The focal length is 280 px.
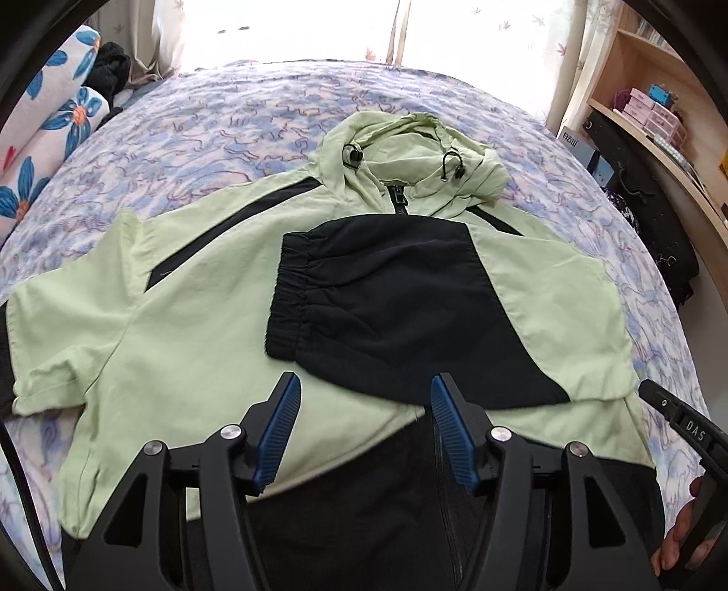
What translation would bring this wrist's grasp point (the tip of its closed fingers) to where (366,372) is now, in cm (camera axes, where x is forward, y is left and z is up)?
(5.5, -0.3, -0.8)

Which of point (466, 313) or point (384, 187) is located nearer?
point (466, 313)

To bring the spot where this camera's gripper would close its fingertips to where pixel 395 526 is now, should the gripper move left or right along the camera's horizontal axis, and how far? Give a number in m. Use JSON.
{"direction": "right", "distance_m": 0.020}

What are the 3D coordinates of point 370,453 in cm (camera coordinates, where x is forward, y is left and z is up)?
(15.6, -0.5, -8.8)

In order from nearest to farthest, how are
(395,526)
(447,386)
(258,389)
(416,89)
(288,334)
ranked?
1. (447,386)
2. (395,526)
3. (258,389)
4. (288,334)
5. (416,89)

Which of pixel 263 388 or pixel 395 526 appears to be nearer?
pixel 395 526

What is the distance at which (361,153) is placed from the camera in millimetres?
297

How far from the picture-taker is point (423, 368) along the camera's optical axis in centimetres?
19.2

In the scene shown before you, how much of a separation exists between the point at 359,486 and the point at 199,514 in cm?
10.6

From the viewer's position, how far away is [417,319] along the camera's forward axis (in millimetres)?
211

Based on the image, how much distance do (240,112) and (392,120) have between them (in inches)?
11.82

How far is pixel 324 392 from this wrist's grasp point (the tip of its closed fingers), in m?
0.055

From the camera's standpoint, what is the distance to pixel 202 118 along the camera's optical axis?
1.309 ft

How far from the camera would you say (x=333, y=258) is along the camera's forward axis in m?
0.228

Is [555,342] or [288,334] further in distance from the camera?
[555,342]

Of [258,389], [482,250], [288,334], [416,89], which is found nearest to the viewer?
[258,389]

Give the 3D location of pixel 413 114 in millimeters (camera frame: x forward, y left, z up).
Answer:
(397, -88, 338)

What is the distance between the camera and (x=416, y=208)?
298 millimetres

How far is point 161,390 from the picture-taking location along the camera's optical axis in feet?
0.482

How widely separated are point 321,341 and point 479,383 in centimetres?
12.1

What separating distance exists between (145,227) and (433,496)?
367 millimetres

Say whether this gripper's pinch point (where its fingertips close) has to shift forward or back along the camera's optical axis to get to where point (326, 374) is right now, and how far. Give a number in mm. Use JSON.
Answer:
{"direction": "forward", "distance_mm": 50}

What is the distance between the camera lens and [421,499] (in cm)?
14.0

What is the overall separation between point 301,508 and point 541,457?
132 mm

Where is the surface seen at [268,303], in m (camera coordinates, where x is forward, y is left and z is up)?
(0.209, 0.073, 0.004)

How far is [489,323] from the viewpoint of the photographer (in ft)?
0.721

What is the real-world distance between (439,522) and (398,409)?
0.083 meters
